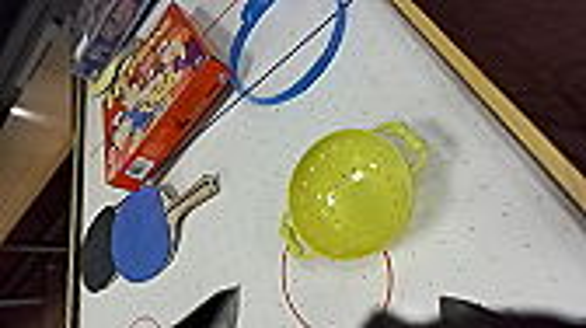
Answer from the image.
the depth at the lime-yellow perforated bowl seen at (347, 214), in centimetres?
Estimated at 31.2 centimetres.
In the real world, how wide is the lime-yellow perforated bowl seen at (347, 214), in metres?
Around 0.112 metres across.
